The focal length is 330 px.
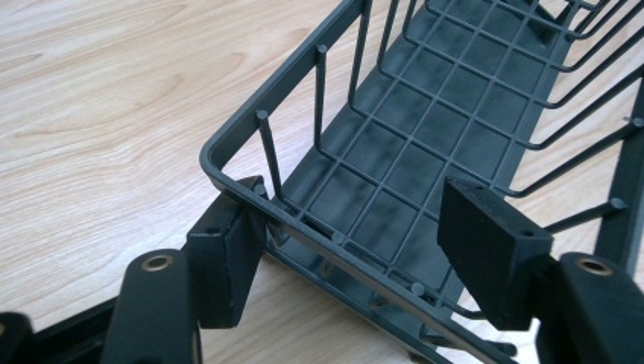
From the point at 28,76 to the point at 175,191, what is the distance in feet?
0.43

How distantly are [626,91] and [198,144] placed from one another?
28.8cm

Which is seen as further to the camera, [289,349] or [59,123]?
[59,123]

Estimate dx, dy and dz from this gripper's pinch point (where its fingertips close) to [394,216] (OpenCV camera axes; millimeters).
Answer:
(20, 6, 22)

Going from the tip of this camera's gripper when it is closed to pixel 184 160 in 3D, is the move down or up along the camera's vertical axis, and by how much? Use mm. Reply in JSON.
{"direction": "up", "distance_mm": 20}

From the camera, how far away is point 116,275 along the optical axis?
0.16m

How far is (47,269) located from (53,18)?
0.583 ft

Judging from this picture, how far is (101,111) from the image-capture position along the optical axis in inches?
7.85

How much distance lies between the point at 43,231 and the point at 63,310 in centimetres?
4.4

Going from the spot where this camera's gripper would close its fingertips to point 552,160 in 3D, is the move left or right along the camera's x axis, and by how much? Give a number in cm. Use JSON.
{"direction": "right", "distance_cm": 13.2}

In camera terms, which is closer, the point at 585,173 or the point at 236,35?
the point at 585,173

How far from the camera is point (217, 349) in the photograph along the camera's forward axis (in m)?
0.15

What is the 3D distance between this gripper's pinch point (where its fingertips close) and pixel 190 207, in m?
0.10

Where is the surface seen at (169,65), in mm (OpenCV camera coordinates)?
(-101, -77, 216)

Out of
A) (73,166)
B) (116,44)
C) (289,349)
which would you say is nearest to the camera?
(289,349)

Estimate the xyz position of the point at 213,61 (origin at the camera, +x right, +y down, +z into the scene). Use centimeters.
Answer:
(-7.2, -8.1, 21.9)

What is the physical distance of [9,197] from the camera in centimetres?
17.5

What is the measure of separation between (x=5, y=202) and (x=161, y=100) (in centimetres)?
9.7

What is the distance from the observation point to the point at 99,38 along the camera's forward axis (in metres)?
0.22

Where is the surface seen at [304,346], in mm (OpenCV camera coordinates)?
(-8, 77, 154)

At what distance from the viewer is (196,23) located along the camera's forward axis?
232 mm

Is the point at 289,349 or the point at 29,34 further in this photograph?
the point at 29,34

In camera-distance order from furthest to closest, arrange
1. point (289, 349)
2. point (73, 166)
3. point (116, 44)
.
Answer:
1. point (116, 44)
2. point (73, 166)
3. point (289, 349)

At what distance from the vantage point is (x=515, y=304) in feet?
0.22

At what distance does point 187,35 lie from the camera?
22.7 cm

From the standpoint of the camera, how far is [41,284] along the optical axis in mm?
159

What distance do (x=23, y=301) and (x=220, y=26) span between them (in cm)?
19.6
